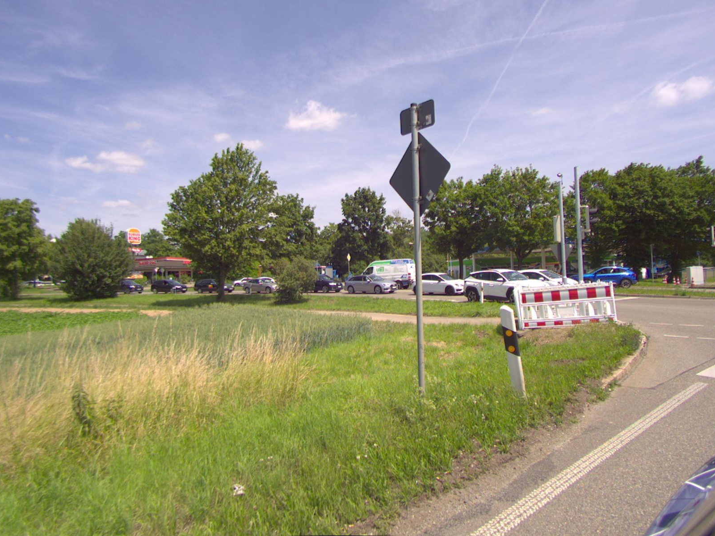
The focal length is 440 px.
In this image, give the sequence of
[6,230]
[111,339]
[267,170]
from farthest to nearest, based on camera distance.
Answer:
[6,230]
[267,170]
[111,339]

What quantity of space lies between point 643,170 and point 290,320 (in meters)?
42.9

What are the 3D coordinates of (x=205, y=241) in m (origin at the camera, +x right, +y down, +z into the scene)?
(-10.07, -1.66, 29.02)

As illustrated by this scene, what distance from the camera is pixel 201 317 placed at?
762 inches

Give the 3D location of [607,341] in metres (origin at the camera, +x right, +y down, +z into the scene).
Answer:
(4.26, 1.21, 7.73)

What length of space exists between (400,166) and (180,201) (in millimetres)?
29566

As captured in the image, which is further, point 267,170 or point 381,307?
point 267,170

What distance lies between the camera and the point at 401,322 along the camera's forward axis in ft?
53.5

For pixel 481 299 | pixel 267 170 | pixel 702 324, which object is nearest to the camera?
pixel 702 324

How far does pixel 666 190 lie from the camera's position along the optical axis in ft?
138

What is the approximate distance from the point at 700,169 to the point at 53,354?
54.9 metres

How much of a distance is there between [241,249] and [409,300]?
1406cm

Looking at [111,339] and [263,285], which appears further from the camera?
[263,285]

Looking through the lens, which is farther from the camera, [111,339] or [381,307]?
[381,307]

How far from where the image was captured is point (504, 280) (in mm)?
21186

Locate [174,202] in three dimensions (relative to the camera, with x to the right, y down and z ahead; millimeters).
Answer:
(-12967, -4455, 30951)

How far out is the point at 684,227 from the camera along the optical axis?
42551mm

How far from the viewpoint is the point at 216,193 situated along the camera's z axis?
31.4 metres

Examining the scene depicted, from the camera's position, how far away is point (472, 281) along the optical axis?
22.9m

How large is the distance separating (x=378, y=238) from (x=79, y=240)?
30.0m

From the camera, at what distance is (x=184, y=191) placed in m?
30.4

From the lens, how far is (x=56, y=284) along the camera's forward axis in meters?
37.5

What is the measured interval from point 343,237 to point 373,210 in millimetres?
4660
